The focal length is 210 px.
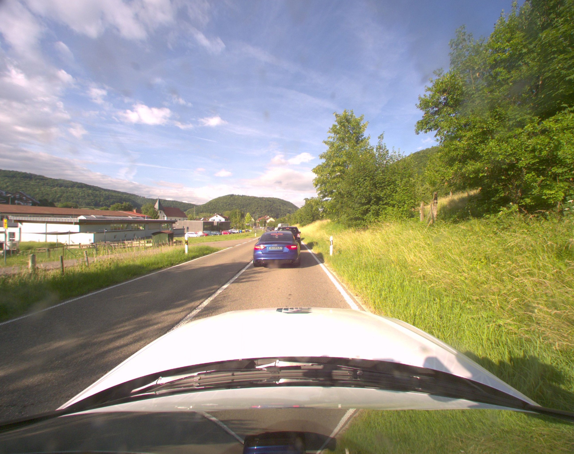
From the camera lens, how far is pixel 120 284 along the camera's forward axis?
5.84 metres

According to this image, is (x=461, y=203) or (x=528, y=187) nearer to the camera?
(x=528, y=187)

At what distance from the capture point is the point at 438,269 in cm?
465

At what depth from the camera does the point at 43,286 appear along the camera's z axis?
478 cm

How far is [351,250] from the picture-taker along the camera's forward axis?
1105cm

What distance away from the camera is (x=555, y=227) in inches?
186

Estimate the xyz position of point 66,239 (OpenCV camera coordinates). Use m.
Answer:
(-44.85, 2.70, 42.94)

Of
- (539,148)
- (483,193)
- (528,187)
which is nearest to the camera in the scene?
(539,148)

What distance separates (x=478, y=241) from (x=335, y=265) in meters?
4.18

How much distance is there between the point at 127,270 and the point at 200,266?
230cm

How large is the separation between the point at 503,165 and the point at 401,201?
9737 mm

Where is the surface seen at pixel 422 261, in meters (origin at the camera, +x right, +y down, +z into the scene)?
(3.38, 0.91, 5.51)

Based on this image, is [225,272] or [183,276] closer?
[183,276]

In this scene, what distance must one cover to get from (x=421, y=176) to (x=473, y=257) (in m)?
3.17

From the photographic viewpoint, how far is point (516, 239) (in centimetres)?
516

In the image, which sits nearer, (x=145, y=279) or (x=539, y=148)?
(x=539, y=148)

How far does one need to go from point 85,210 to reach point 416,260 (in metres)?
92.9

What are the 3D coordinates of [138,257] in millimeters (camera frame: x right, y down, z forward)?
(-6946, 1430, 9799)

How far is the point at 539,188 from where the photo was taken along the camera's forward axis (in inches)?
220

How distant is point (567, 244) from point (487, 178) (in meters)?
4.26

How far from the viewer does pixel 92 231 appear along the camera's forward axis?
45.7 metres

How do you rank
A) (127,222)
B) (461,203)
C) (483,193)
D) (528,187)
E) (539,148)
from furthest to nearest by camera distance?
1. (127,222)
2. (461,203)
3. (483,193)
4. (528,187)
5. (539,148)

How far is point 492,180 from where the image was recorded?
797 cm
